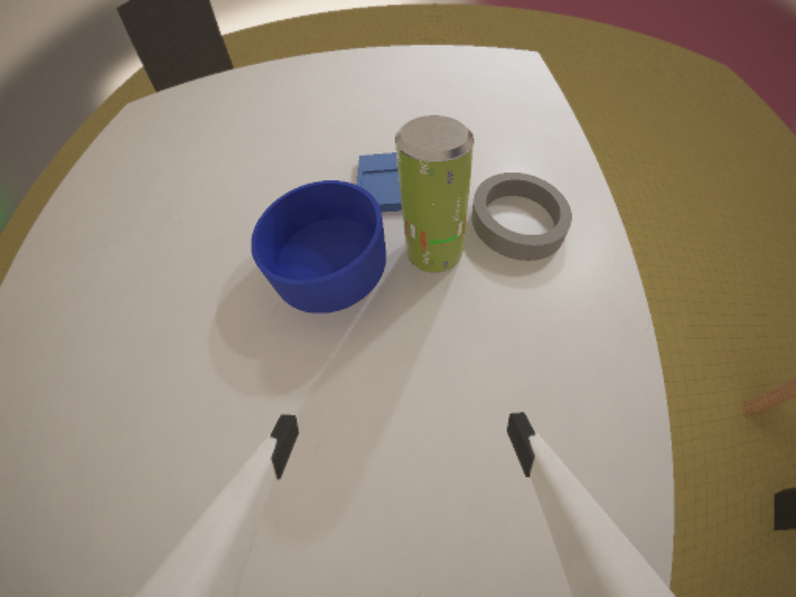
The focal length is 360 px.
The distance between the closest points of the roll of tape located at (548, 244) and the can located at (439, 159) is 0.021 m.
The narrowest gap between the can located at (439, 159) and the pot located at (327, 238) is 0.017 m.
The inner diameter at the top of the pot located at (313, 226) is 0.109 m.
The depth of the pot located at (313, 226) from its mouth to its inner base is 0.048 m.
